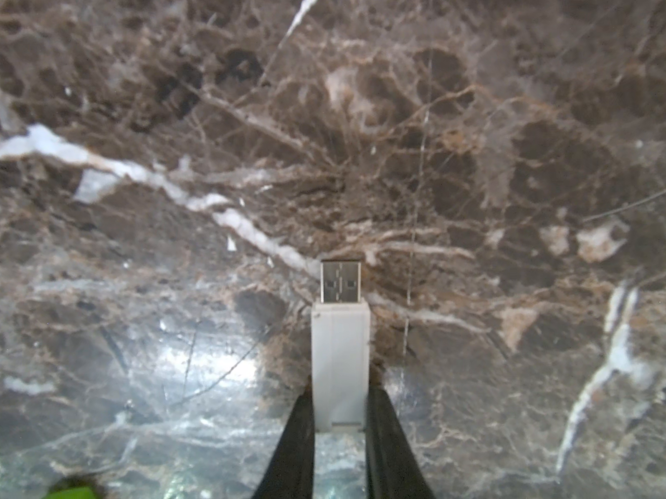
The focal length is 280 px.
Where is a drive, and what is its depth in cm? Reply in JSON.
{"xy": [339, 345], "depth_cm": 8.8}
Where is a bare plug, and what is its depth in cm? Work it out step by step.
Pixel: (339, 283)
Edges: (340, 260), (340, 429)
Span in the image = 429 - 260 = 169 px
Physical span ≈ 5.2 cm
Depth = focal length · physical span / span in the image = 280 · 5.2 / 169 = 8.6 cm
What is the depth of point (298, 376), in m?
0.096
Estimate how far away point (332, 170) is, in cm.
8.3
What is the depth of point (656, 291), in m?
0.094
